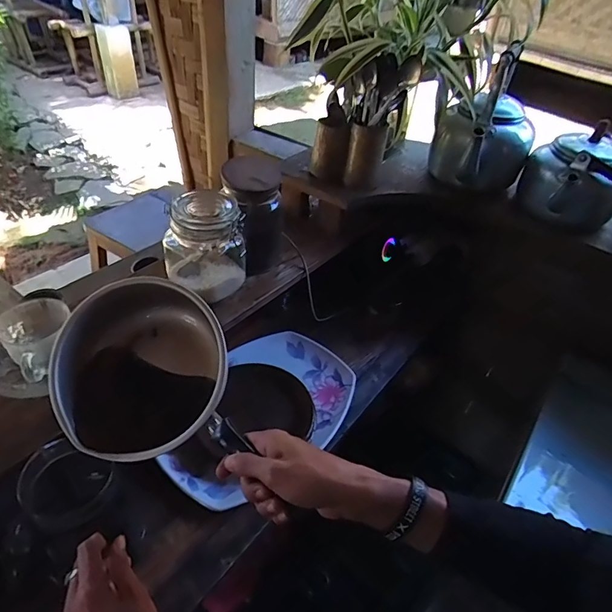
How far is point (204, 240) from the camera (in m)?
0.61
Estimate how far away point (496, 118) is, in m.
0.74
